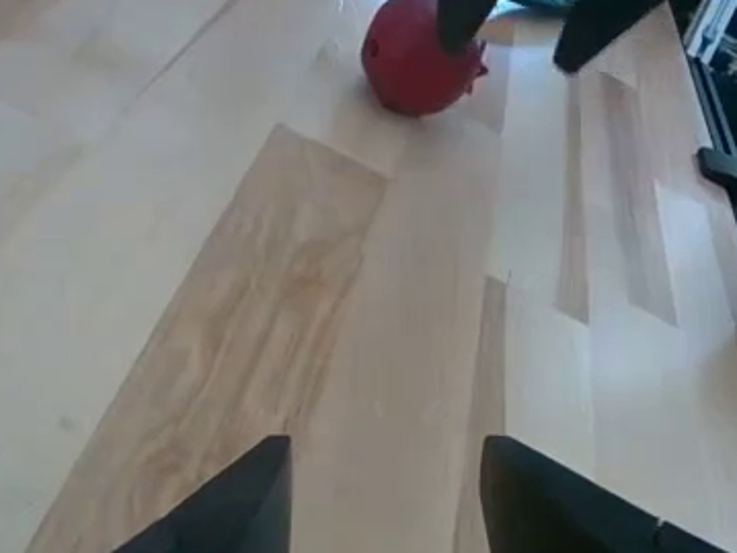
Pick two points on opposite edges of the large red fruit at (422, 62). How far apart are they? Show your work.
Physical size: about 4.5 cm
Opposite edges: (378, 11), (455, 99)
Apparent size = sqrt((455 - 378)^2 + (99 - 11)^2) = 117 px
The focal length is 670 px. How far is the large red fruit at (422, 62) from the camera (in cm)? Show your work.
Distance from the camera = focal length * physical size / apparent size = 670 * 4.5 / 117 = 25.8 cm
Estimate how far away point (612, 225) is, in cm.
29.5
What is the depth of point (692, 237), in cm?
31.9
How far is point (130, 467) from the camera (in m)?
0.148
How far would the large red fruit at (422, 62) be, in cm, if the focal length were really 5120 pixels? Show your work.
Distance from the camera = focal length * physical size / apparent size = 5120 * 4.5 / 117 = 196.9 cm
